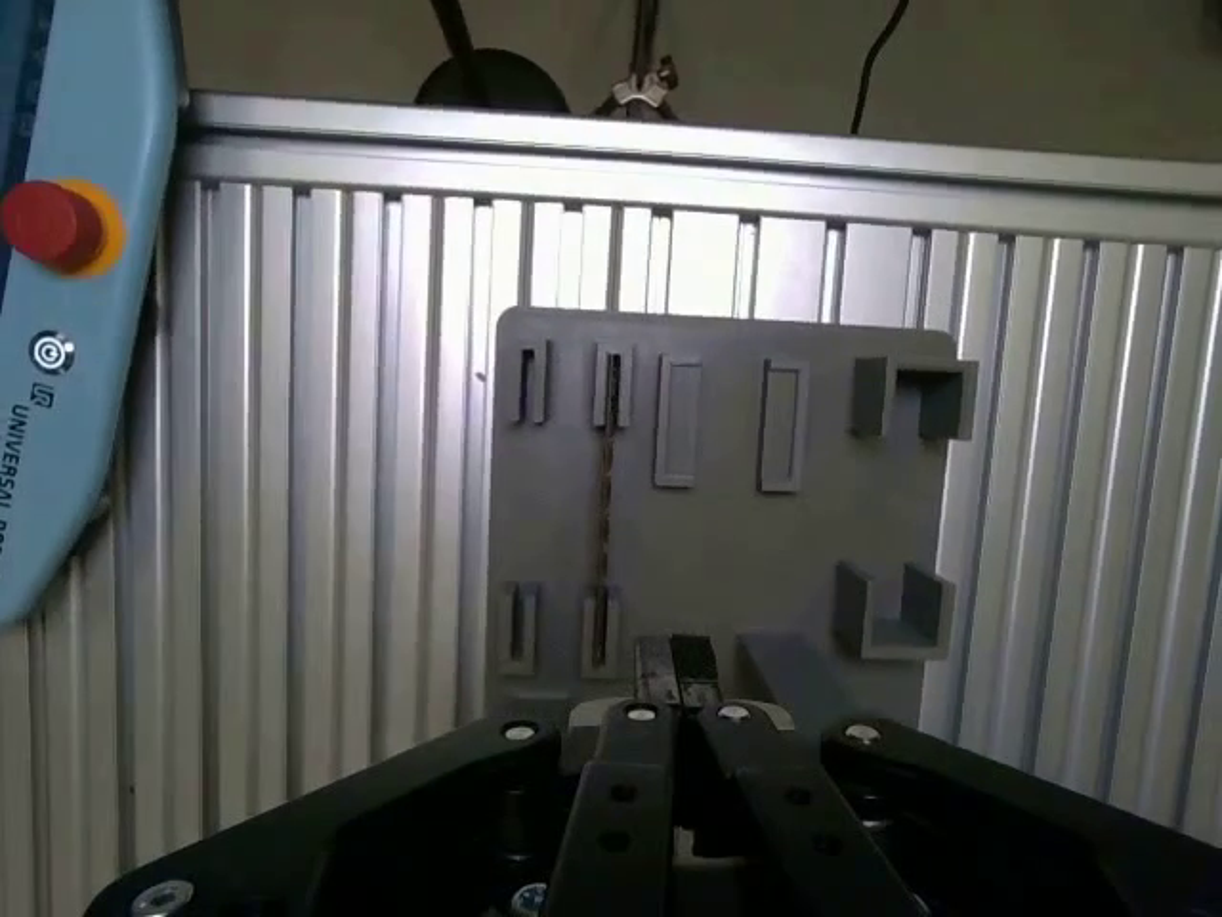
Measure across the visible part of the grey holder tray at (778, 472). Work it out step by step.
Real size ~ 20.6 cm
Edge pixels: (491, 505), (938, 526)
Apparent size = sqrt((938 - 491)**2 + (526 - 505)**2) = 447 px
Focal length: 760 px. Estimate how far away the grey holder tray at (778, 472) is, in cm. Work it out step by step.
Depth = focal length * real size / apparent size = 760 * 20.6 / 447 = 35.0 cm
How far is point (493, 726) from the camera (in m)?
0.113
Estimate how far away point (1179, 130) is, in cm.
113.1
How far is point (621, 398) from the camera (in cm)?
32.6
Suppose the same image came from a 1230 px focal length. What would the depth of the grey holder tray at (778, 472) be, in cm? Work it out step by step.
Depth = focal length * real size / apparent size = 1230 * 20.6 / 447 = 56.7 cm
